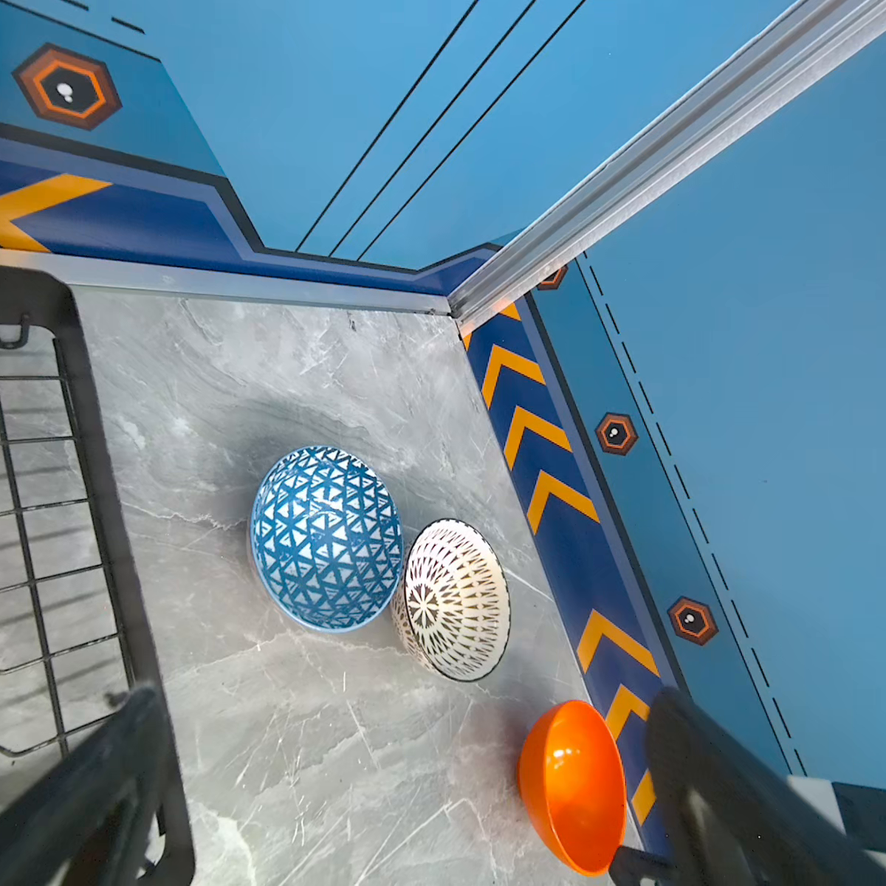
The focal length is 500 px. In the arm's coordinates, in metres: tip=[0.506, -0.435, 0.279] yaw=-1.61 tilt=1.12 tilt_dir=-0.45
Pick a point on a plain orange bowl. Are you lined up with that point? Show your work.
Plain orange bowl: pixel (568, 770)
Where the gripper would land if lowered vertically: (96, 731)
Offset right in the image ≈ 0.384 m
Offset up in the image ≈ -0.032 m
Image right, in the arm's axes = (cos(yaw), sin(yaw)) = (cos(-1.61), sin(-1.61)) = (-0.039, -0.999)
Image up, in the arm's axes = (-sin(yaw), cos(yaw)) = (0.999, -0.039)
Move = offset right × image right + offset up × image up = 0.384 × (-0.039, -0.999) + (-0.032) × (0.999, -0.039) = (-0.047, -0.382) m
Target = tip + move = (0.506, -0.435) + (-0.047, -0.382) = (0.459, -0.817) m
Distance to move = √((-0.047)² + (-0.382)²) = 0.385 m
Lined up (within 0.02 m)? 0.385 ≥ 0.02, so no
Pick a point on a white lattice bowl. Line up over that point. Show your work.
White lattice bowl: pixel (450, 601)
Where the gripper would land if lowered vertically: (96, 731)
Offset right in the image ≈ 0.246 m
Offset up in the image ≈ 0.091 m
Image right, in the arm's axes = (cos(yaw), sin(yaw)) = (cos(-1.61), sin(-1.61)) = (-0.039, -0.999)
Image up, in the arm's axes = (-sin(yaw), cos(yaw)) = (0.999, -0.039)
Move = offset right × image right + offset up × image up = 0.246 × (-0.039, -0.999) + 0.091 × (0.999, -0.039) = (0.081, -0.249) m
Target = tip + move = (0.506, -0.435) + (0.081, -0.249) = (0.587, -0.684) m
Distance to move = √(0.081² + (-0.249)²) = 0.262 m
Lined up before moving (within 0.02 m)? 0.262 ≥ 0.02, so no
